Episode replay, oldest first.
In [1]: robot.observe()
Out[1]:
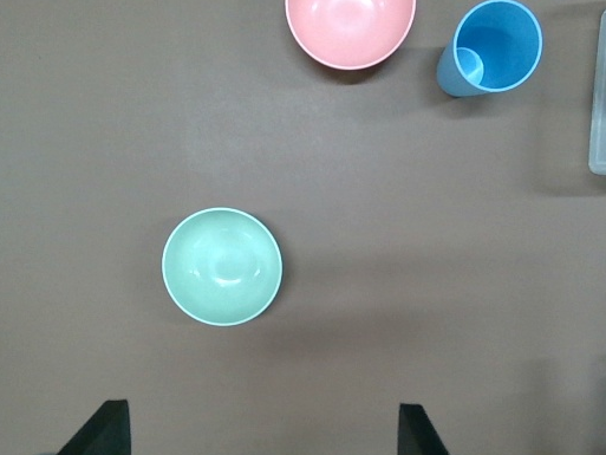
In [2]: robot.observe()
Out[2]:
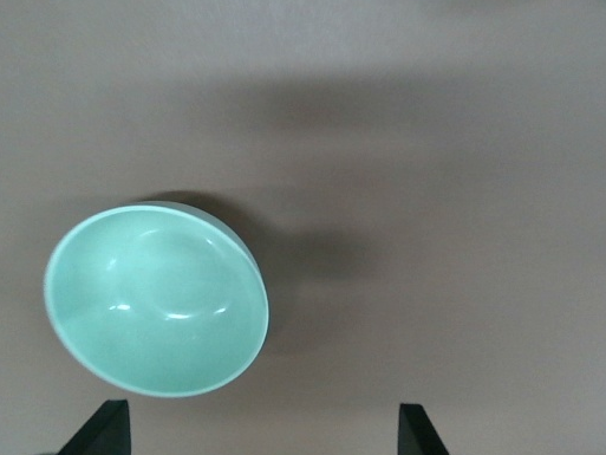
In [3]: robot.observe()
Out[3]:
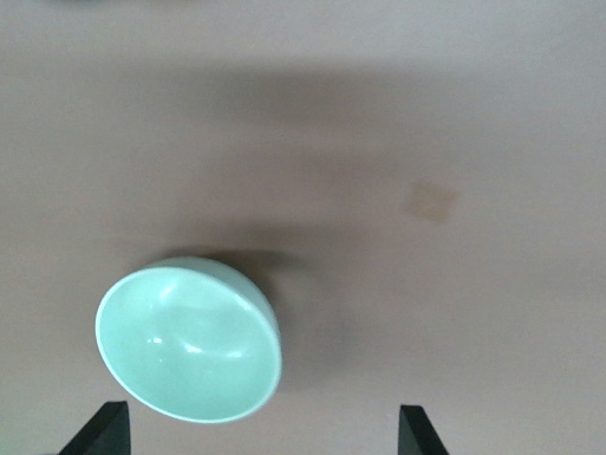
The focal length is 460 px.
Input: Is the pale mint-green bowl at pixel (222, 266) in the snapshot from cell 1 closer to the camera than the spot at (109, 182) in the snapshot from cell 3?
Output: no
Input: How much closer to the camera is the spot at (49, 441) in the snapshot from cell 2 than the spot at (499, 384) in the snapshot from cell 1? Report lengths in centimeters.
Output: 19.0 cm
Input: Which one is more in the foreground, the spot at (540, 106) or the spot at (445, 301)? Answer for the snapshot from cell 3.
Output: the spot at (540, 106)
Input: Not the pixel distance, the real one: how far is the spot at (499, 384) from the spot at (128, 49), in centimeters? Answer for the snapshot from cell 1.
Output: 61.1 cm
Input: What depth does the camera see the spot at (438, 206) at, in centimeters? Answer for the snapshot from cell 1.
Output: 55.2 cm
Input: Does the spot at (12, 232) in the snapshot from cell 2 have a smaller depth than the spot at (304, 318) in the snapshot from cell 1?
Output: yes
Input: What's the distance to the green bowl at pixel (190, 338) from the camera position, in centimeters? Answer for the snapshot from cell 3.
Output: 35.6 cm
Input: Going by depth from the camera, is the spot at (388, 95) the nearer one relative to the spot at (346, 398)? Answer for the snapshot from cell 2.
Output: yes
